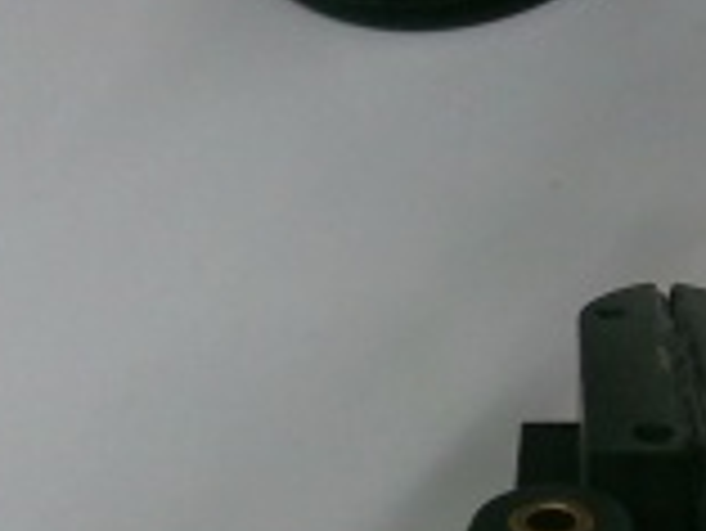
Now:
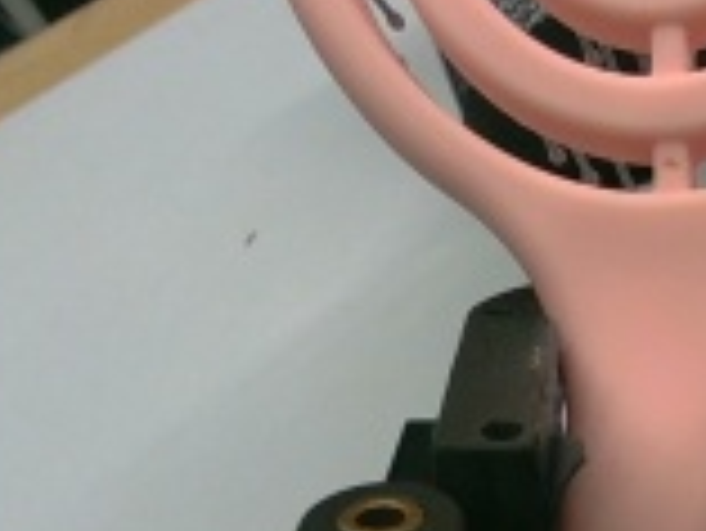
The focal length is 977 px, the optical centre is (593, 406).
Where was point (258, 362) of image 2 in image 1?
out of view
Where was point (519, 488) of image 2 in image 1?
on the gripper
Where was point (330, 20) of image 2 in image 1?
out of view
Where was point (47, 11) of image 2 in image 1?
out of view
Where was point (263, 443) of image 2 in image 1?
out of view
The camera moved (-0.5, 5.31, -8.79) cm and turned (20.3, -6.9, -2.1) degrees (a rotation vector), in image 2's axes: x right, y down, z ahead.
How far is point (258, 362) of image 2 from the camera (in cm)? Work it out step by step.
In image 1: out of view, so can't triangulate
Depth ~ 24.3 cm
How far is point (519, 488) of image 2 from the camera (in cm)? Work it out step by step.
In image 1: it moves with the camera, so can't triangulate
Depth ~ 7.9 cm
